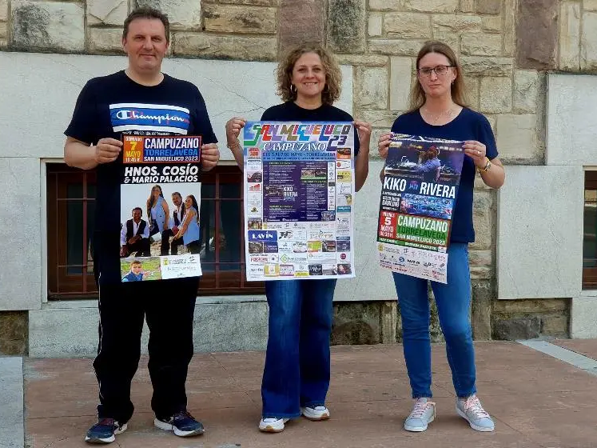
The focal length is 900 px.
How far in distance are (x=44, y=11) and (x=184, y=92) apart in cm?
223

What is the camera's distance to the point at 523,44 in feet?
22.5

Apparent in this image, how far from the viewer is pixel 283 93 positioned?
461 cm

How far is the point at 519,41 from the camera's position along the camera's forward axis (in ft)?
22.5

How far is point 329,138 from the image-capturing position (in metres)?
4.52

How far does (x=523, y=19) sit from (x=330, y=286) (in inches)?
130

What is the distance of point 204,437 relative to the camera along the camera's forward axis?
4.36 metres

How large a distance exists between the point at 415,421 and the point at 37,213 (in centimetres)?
301

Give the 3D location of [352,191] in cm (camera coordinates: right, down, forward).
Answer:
(28, -16, 457)

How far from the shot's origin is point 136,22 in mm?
4184

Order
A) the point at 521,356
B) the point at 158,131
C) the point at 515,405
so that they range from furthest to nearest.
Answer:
the point at 521,356 → the point at 515,405 → the point at 158,131

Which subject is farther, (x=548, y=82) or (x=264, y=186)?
(x=548, y=82)

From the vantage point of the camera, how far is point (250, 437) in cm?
437

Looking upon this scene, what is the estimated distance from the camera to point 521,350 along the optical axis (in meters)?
6.64

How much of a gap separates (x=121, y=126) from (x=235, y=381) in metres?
2.06

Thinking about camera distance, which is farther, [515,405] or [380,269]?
[380,269]

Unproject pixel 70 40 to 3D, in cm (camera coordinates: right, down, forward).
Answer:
(-154, -124, 610)

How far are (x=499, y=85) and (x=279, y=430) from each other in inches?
141

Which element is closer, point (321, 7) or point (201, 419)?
point (201, 419)

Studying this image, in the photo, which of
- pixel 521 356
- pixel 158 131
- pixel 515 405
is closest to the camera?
pixel 158 131

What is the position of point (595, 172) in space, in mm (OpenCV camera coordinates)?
(2381, -413, 7175)

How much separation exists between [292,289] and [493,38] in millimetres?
3278

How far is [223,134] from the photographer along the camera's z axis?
6.43 meters
